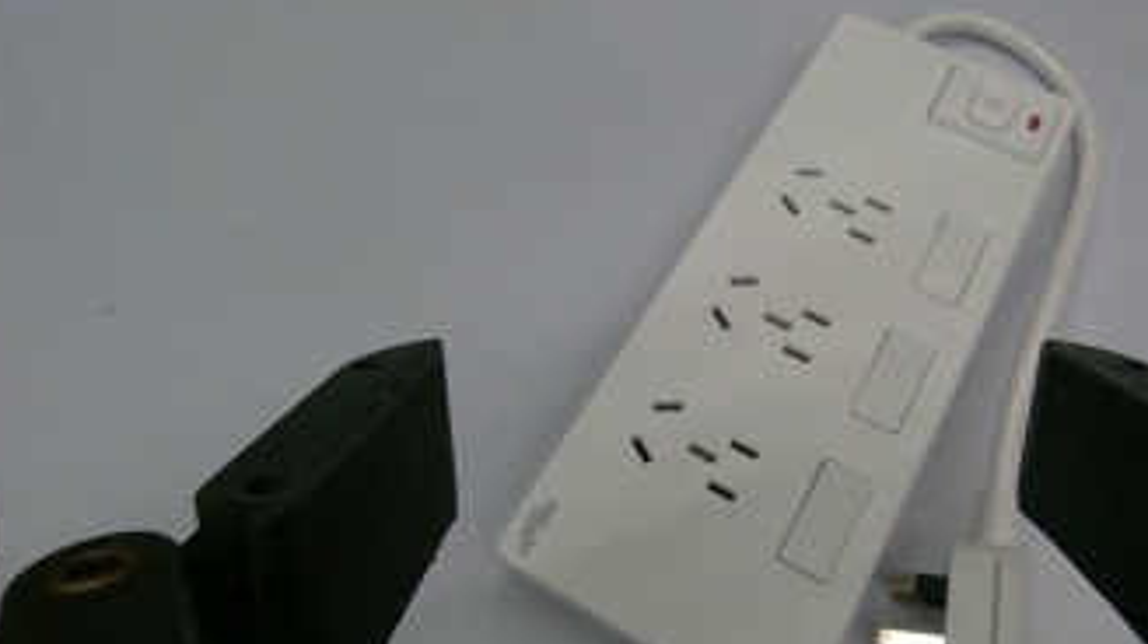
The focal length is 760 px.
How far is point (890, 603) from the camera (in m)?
0.208
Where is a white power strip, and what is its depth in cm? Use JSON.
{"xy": [701, 526], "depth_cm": 19.2}
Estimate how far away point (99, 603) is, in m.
0.061
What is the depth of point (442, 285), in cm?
24.6
